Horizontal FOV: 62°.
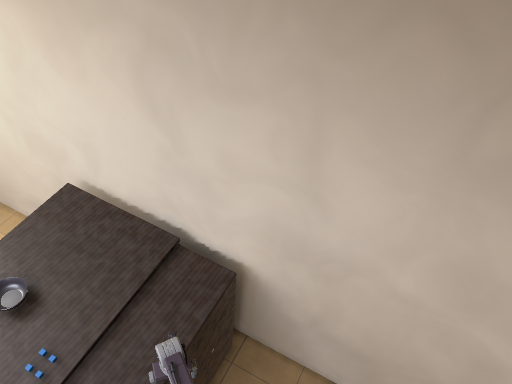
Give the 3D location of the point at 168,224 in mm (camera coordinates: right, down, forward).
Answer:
(-465, 173, 2266)

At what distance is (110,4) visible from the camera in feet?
4.763

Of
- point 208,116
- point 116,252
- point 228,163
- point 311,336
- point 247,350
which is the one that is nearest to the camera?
point 208,116

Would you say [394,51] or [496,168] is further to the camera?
[496,168]

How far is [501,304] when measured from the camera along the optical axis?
4.912ft

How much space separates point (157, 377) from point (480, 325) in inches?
47.28

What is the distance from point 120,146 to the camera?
1995 mm

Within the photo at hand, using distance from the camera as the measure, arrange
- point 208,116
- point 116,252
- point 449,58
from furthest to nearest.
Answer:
1. point 116,252
2. point 208,116
3. point 449,58

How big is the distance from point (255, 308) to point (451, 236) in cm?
131.2

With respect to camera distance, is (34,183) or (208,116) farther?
(34,183)

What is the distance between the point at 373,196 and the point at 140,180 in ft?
3.854

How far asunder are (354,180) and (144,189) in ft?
3.732

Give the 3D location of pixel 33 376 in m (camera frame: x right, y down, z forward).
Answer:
(-0.855, 0.709, 1.638)

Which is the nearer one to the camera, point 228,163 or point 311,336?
point 228,163

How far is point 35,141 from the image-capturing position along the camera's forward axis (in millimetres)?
2370

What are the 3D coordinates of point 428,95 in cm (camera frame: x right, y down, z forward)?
(45.7, -25.6, 113.0)

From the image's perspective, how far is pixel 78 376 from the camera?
167.7 centimetres

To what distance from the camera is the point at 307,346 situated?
2424 mm

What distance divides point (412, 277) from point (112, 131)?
1425 mm

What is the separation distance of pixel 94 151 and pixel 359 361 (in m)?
1.748

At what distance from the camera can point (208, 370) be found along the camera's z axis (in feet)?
7.608

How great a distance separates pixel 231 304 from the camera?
2.193 meters

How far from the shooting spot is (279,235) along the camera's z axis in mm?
1856
